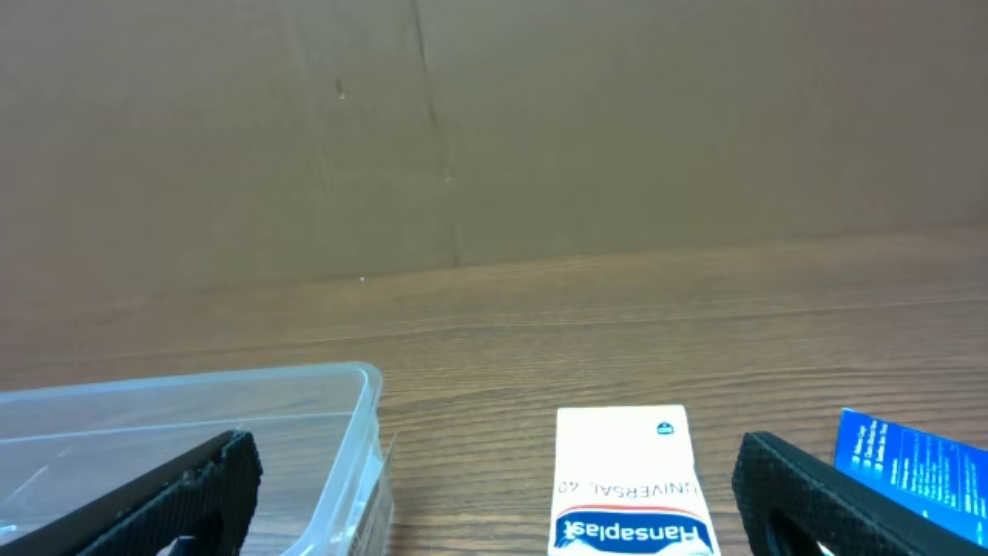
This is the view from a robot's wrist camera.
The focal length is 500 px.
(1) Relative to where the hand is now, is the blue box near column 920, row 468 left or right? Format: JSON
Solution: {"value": "right"}
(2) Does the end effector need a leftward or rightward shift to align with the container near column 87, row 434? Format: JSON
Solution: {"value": "left"}
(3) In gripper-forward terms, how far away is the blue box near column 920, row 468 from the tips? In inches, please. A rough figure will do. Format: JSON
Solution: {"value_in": 5}
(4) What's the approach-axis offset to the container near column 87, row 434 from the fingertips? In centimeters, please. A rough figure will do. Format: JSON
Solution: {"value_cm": 17}
